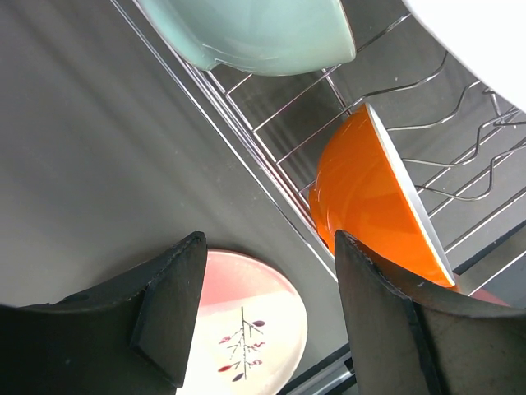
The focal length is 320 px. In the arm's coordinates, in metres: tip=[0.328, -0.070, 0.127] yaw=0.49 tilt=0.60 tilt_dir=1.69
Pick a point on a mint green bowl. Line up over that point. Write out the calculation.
Mint green bowl: at (255, 33)
Spot straight below the gripper: (237, 181)
Offset right in the image ≈ -0.007 m, ignoring height (the point only appears right of the landing spot because of the viewpoint)
Offset up in the image ≈ 0.084 m
Image right, in the arm's axes = (cos(yaw), sin(yaw)) = (cos(0.49), sin(0.49)) = (0.882, 0.471)
Image up, in the arm's axes = (-sin(yaw), cos(yaw)) = (-0.471, 0.882)
Move = offset right · image right + offset up · image up = -0.007 · (0.882, 0.471) + 0.084 · (-0.471, 0.882) = (-0.046, 0.071) m
Target = tip + move = (0.328, -0.070) + (-0.046, 0.071) = (0.282, 0.001) m
Length of the move = √((-0.046)² + 0.071²) = 0.085 m
Already lined up (within 0.02 m)? 0.085 ≥ 0.02, so no
